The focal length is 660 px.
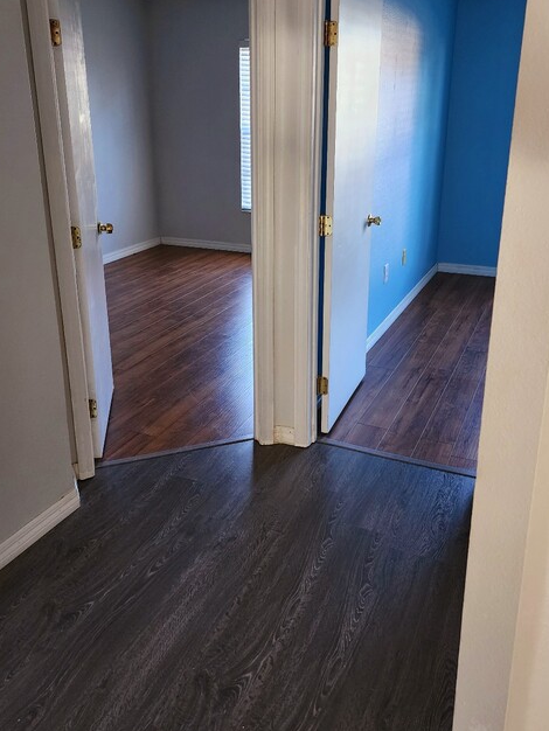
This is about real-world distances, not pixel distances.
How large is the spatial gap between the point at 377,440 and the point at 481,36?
3940 millimetres

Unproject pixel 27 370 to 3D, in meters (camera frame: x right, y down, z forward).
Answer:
(-0.87, 0.02, 2.31)

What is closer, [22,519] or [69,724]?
[69,724]

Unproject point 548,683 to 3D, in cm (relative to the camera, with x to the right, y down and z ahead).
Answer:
(43, 50, 109)

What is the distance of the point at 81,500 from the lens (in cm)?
271

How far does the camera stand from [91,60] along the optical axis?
5.72m

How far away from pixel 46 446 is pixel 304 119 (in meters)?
1.60

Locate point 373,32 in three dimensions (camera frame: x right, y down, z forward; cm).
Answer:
(46, -156, 299)

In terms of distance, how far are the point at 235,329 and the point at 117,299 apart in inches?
48.8

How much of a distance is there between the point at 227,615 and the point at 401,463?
1179 millimetres

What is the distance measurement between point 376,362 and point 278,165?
5.81ft

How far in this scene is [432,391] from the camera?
12.2 ft

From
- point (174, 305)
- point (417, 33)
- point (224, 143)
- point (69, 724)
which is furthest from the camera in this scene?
point (224, 143)

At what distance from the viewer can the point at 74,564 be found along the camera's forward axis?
2365mm

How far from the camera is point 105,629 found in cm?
208

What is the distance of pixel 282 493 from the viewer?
2769 mm

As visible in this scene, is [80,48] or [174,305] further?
[174,305]

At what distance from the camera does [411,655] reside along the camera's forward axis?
6.52 feet

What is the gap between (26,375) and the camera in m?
2.31

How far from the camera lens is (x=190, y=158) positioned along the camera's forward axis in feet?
22.1

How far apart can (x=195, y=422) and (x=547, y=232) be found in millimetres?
2541

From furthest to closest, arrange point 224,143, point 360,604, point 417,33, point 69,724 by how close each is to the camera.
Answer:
point 224,143
point 417,33
point 360,604
point 69,724

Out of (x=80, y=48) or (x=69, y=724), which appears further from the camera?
(x=80, y=48)
